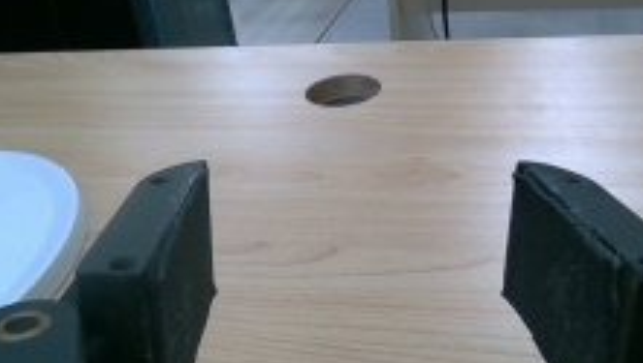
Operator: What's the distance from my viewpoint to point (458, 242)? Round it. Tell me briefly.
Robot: 10 inches or so.
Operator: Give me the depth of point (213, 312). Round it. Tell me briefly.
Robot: Maybe 10 inches.
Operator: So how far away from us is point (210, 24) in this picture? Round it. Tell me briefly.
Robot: Roughly 83 inches from the viewpoint.
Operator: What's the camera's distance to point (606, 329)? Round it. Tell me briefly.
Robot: Estimated at 3 inches.
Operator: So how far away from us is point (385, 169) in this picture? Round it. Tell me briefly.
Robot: Approximately 13 inches.
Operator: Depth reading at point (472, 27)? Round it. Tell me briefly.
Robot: 72 inches from the camera.
